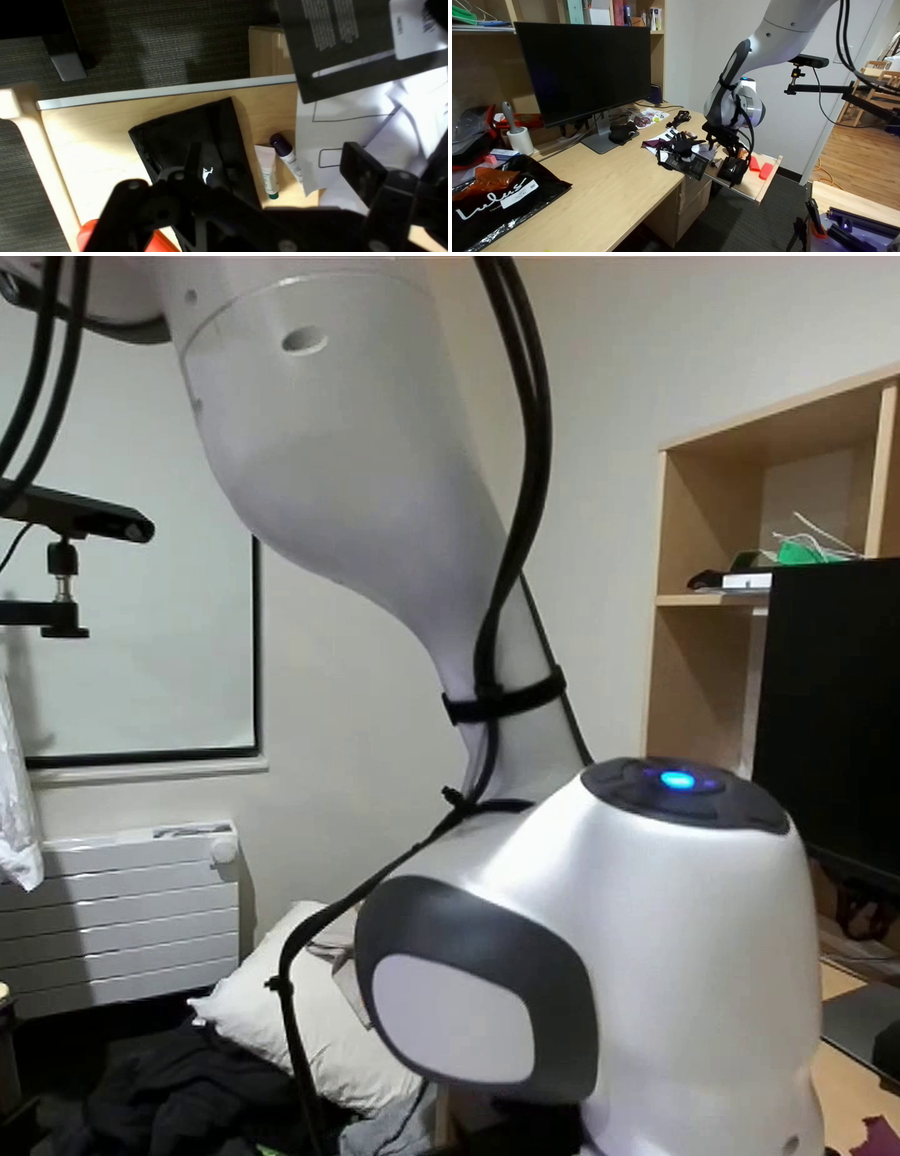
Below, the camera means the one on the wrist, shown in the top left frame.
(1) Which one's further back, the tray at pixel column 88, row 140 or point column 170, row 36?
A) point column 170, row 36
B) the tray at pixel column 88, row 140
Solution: A)
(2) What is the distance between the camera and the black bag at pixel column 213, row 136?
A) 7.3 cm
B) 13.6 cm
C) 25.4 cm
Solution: C)
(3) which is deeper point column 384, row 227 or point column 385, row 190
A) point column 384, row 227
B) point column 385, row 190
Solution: B)
